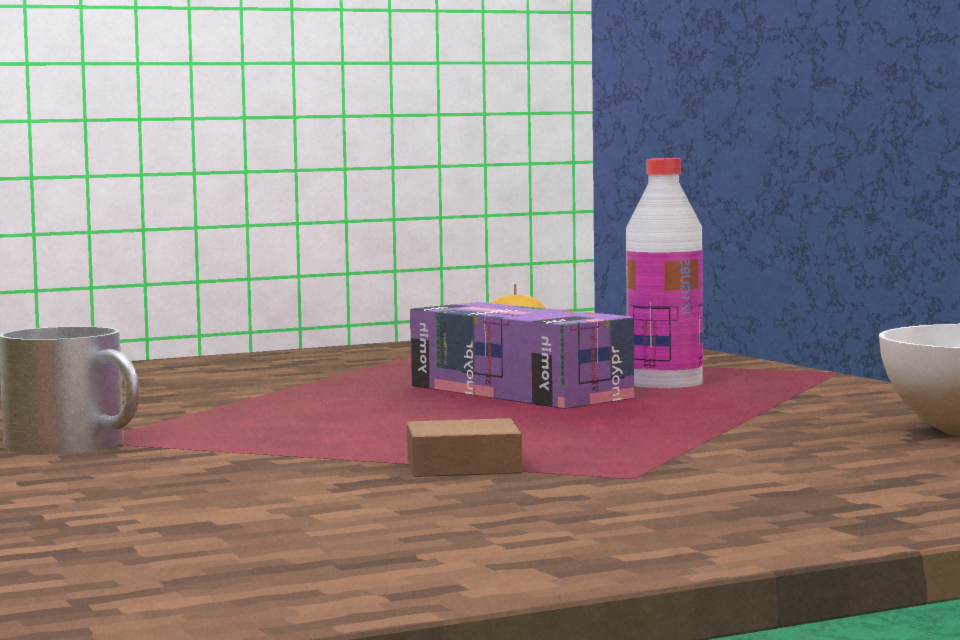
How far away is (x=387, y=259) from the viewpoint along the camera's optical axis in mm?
2042

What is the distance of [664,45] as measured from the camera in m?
6.131

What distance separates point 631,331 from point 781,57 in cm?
426.8

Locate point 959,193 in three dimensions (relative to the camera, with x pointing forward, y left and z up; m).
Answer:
(5.242, -1.294, 0.341)

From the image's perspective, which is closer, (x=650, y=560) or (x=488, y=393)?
(x=650, y=560)

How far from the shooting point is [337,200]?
79.17 inches

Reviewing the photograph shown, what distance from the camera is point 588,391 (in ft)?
5.175

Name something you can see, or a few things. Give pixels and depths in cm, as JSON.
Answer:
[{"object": "mug", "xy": [65, 389], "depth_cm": 138.6}]

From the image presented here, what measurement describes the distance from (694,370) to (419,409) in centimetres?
26.0

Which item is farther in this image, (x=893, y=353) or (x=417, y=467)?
(x=893, y=353)

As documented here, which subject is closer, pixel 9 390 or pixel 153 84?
pixel 9 390

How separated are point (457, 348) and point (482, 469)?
1.264 ft

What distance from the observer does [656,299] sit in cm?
166.7

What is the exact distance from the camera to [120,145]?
6.241ft

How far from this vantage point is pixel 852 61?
551.1 centimetres

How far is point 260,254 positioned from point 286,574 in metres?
0.996

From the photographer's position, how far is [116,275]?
191.2 centimetres

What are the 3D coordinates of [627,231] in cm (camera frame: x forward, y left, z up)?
(168.6, -12.8, 7.7)
